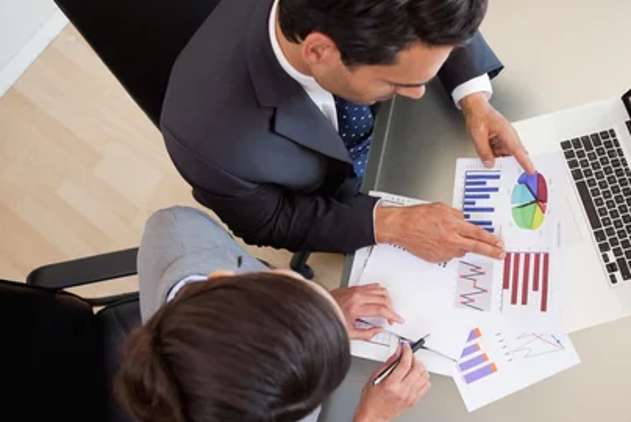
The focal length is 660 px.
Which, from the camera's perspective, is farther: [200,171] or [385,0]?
[200,171]

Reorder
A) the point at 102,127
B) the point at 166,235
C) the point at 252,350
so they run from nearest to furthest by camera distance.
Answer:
the point at 252,350 → the point at 166,235 → the point at 102,127

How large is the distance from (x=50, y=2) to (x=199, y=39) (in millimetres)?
1457

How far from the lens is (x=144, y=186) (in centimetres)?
210

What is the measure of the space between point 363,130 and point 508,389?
55 centimetres

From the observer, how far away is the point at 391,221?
1.08m

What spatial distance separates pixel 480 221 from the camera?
3.52 ft

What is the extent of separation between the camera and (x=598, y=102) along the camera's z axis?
1118 millimetres

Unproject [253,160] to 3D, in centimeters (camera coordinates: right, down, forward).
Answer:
(-10, -8, 106)

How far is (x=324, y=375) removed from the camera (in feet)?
2.51

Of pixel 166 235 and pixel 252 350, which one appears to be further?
pixel 166 235

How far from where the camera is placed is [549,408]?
96 centimetres

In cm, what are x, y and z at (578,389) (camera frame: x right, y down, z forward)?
(40, 27, 96)

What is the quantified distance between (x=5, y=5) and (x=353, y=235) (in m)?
1.64

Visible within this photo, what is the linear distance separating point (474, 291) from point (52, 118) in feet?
5.62

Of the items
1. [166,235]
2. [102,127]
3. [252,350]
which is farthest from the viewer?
[102,127]

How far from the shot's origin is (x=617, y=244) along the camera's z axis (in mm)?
1017

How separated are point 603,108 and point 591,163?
0.11m

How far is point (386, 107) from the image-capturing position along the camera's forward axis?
3.91ft

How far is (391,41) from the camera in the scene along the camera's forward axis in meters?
0.87

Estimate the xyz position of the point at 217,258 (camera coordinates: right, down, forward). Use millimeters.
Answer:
(-148, 73, 1013)

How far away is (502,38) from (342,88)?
389 millimetres

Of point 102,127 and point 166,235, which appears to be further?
point 102,127
